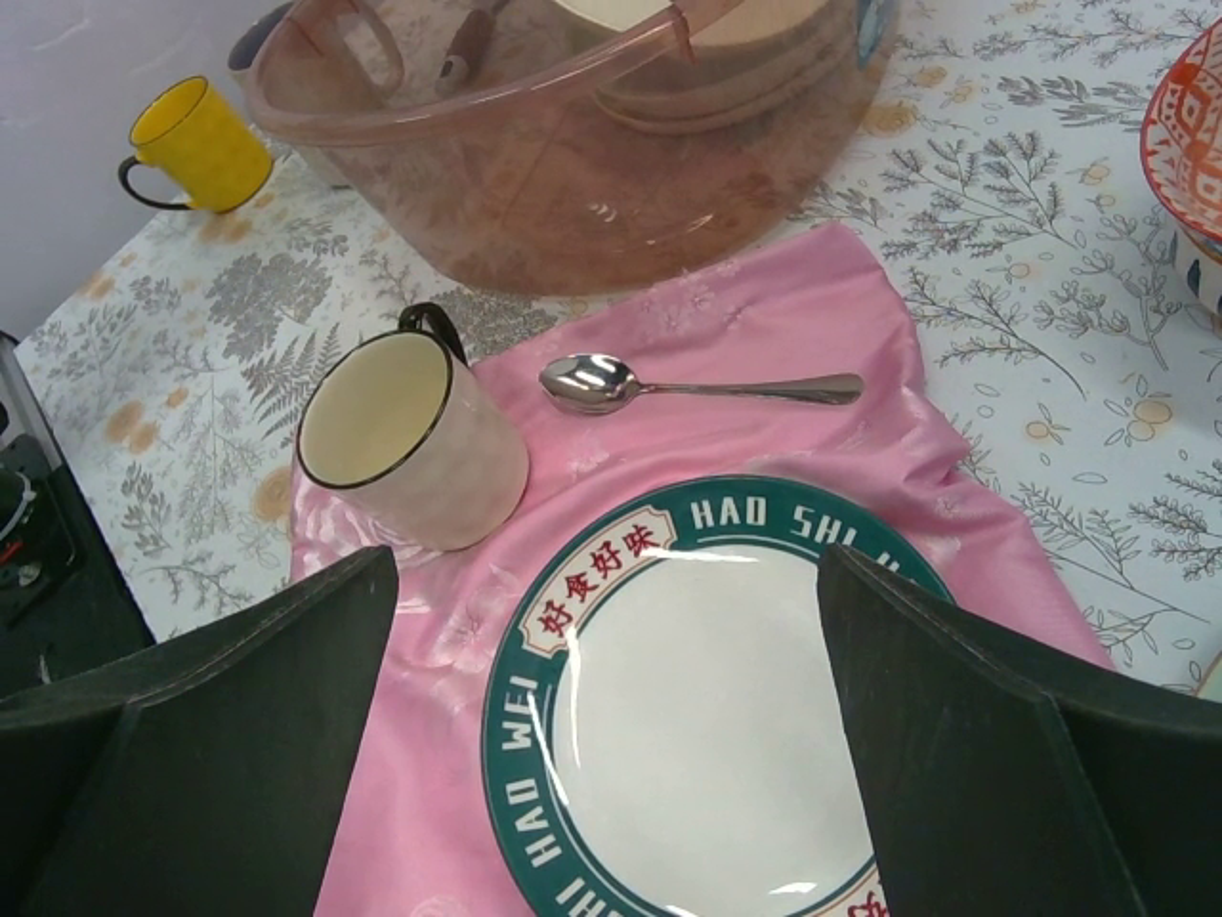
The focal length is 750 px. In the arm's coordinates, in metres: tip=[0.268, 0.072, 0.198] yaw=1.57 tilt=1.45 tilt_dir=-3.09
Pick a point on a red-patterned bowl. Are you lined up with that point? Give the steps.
Red-patterned bowl: pixel (1180, 128)
Where the gripper would land if it went straight down: (772, 747)
Offset right in the image ≈ 0.181 m
Offset up in the image ≈ 0.180 m
Image right, in the arm's axes = (cos(yaw), sin(yaw)) = (cos(1.57), sin(1.57)) = (0.001, 1.000)
Image up, in the arm's axes = (-sin(yaw), cos(yaw)) = (-1.000, 0.001)
Move = offset right × image right + offset up × image up = 0.181 × (0.001, 1.000) + 0.180 × (-1.000, 0.001) = (-0.180, 0.181) m
New position = tip + move = (0.268, 0.072) + (-0.180, 0.181) = (0.088, 0.253) m
Length of the move = √((-0.180)² + 0.181²) = 0.255 m
Lined up (within 0.02 m)? 0.255 ≥ 0.02, so no
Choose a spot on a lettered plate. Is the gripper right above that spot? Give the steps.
Lettered plate: pixel (669, 765)
Where the gripper would land if it went straight down: (772, 747)
Offset right in the image ≈ -0.042 m
Offset up in the image ≈ -0.003 m
Image right, in the arm's axes = (cos(yaw), sin(yaw)) = (cos(1.57), sin(1.57)) = (0.001, 1.000)
Image up, in the arm's axes = (-sin(yaw), cos(yaw)) = (-1.000, 0.001)
Move = offset right × image right + offset up × image up = -0.042 × (0.001, 1.000) + (-0.003) × (-1.000, 0.001) = (0.003, -0.042) m
New position = tip + move = (0.268, 0.072) + (0.003, -0.042) = (0.271, 0.030) m
Length of the move = √(0.003² + (-0.042)²) = 0.042 m
Lined up (within 0.02 m)? 0.042 ≥ 0.02, so no
